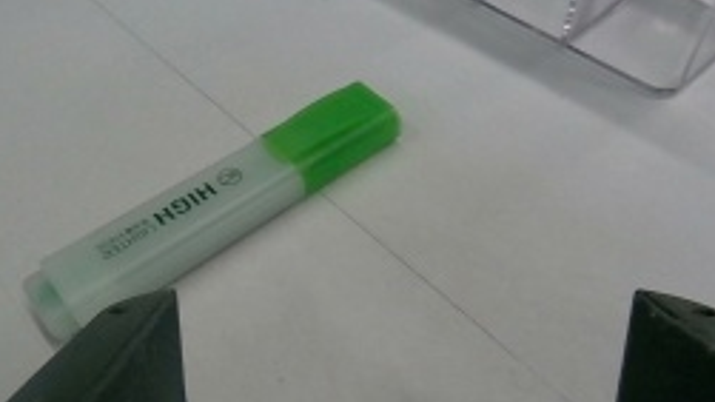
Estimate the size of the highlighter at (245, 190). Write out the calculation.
Physical size ≈ 12.1 cm
Opposite edges: (32, 315), (391, 106)
Size in the image = sqrt((391 - 32)^2 + (315 - 106)^2) = 415 px
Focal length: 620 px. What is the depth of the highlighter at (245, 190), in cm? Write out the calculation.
Distance = focal length * physical size / size in the image = 620 * 12.1 / 415 = 18.1 cm
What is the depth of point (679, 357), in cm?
8.3
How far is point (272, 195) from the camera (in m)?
0.181
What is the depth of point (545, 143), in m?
0.200
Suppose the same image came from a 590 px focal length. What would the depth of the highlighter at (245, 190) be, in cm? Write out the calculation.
Distance = focal length * physical size / size in the image = 590 * 12.1 / 415 = 17.2 cm
